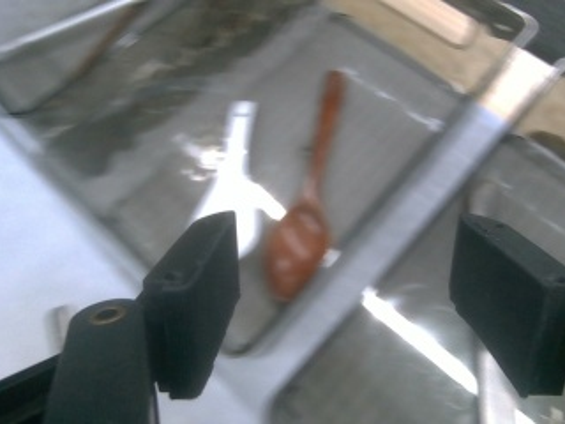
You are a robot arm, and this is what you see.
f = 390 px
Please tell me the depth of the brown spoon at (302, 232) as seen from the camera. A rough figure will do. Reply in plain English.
The brown spoon at (302, 232) has a depth from the camera of 0.24 m.
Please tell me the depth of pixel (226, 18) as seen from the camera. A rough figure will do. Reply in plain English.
Pixel (226, 18) has a depth from the camera of 0.34 m.
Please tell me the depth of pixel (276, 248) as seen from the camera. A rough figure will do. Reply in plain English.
Pixel (276, 248) has a depth from the camera of 0.24 m.
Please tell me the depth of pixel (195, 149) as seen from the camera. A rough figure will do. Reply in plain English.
Pixel (195, 149) has a depth from the camera of 0.29 m.
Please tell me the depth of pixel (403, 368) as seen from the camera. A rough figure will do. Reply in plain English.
Pixel (403, 368) has a depth from the camera of 0.23 m.
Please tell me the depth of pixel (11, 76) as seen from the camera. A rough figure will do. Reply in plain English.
Pixel (11, 76) has a depth from the camera of 0.33 m.
